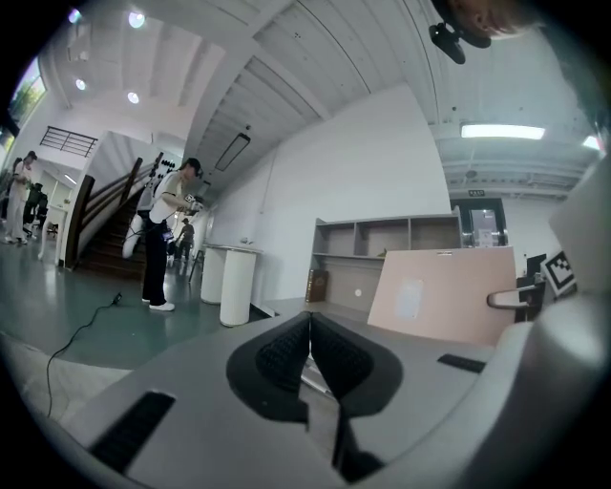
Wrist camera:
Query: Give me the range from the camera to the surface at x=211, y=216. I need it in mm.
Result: Somewhere near 3828 mm.
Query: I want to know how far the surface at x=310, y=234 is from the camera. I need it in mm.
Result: The camera is 1250 mm from the surface at x=310, y=234.
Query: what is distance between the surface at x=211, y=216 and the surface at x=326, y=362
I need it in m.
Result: Around 4.820 m.
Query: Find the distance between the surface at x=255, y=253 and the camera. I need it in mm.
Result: The surface at x=255, y=253 sits about 1344 mm away.
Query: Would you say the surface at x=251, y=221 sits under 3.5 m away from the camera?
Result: Yes.
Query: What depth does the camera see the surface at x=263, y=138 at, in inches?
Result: That's 79.5 in.
